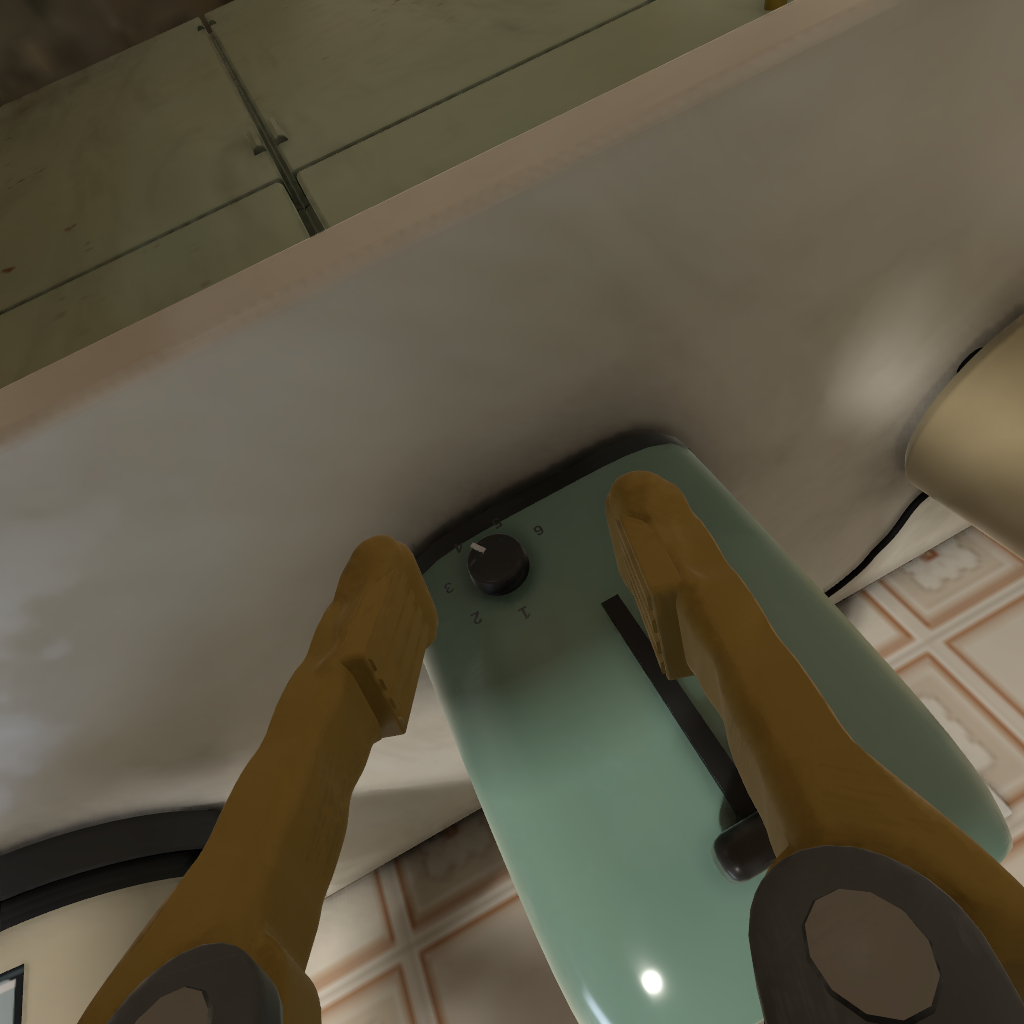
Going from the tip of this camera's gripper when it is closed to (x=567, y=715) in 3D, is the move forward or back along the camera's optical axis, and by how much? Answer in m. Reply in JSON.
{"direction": "forward", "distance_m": 0.054}

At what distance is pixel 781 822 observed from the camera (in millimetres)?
62

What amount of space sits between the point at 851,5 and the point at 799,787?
227 millimetres

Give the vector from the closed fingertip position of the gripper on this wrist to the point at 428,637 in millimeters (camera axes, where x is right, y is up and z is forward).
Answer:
(-21, -19, 0)

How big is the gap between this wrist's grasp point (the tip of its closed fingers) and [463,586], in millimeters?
98

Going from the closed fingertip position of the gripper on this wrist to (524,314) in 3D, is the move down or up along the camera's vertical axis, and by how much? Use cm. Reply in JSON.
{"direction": "up", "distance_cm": 7.9}

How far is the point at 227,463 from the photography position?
18.5cm

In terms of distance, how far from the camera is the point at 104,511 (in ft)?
0.584

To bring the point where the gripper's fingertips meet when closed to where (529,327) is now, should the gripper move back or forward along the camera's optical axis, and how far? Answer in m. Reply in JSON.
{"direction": "forward", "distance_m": 0.062}

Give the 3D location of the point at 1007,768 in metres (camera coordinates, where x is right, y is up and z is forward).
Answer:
(0.449, -0.232, 0.509)

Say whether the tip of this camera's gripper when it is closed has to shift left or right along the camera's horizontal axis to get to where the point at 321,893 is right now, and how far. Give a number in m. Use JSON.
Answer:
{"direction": "left", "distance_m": 0.029}

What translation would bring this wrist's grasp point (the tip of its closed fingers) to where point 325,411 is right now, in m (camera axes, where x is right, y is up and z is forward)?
(-0.063, 0.045, 0.051)

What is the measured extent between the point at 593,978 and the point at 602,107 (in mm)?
258

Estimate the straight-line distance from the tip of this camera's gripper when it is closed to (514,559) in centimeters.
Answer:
8.0

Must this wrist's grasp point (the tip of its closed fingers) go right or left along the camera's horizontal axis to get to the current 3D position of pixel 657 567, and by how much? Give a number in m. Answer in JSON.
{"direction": "right", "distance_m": 0.024}

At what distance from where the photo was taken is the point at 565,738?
0.186 m

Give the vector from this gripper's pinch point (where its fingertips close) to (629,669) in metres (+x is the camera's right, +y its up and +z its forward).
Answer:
(0.039, -0.042, 0.058)

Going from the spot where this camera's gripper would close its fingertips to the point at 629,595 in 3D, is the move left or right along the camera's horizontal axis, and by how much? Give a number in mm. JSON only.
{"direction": "right", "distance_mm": 42}

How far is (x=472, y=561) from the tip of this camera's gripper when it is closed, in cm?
8.6

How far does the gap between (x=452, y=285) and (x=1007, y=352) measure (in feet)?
1.125
